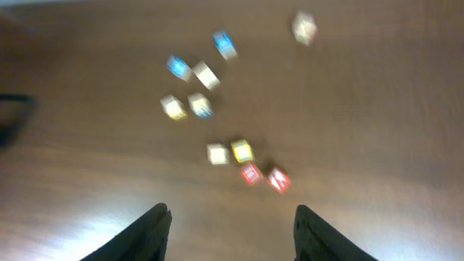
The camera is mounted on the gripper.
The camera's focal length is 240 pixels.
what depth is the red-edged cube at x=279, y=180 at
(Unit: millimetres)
Roughly 443 millimetres.
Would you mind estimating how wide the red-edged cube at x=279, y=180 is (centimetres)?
I'd put it at 4.5 centimetres.
